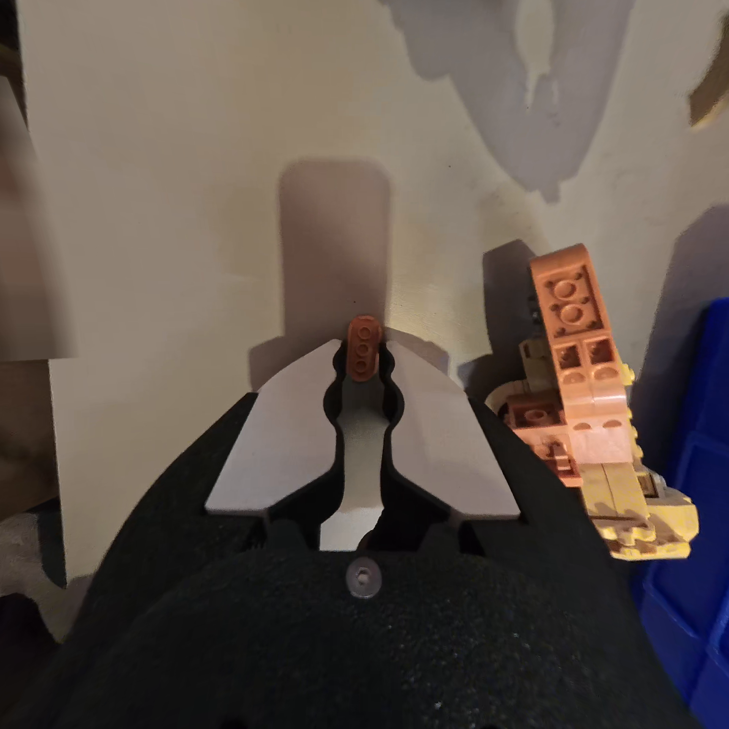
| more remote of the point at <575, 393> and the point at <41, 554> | point at <41, 554> |
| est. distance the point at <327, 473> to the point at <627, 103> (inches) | 7.2 |
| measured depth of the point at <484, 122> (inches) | 5.0 |
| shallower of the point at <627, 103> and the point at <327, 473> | point at <327, 473> |
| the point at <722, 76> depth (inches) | 4.8 |
